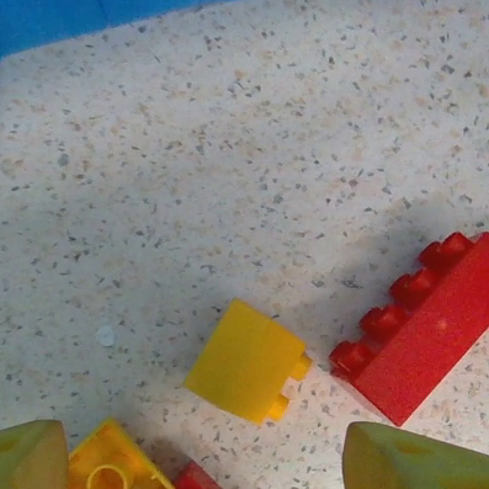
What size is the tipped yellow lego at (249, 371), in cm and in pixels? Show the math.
Real size ≈ 3.1 cm
Opposite edges: (226, 411), (278, 322)
Apparent size = √((278 - 226)² + (411 - 322)²) = 103 px
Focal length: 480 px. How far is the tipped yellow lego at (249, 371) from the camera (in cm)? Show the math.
Distance from the camera = focal length × real size / apparent size = 480 × 3.1 / 103 = 14.4 cm
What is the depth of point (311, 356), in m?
0.17
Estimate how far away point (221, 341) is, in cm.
14.7
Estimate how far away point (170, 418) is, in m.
0.17
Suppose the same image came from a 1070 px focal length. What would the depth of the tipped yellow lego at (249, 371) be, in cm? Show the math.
Distance from the camera = focal length × real size / apparent size = 1070 × 3.1 / 103 = 32.2 cm
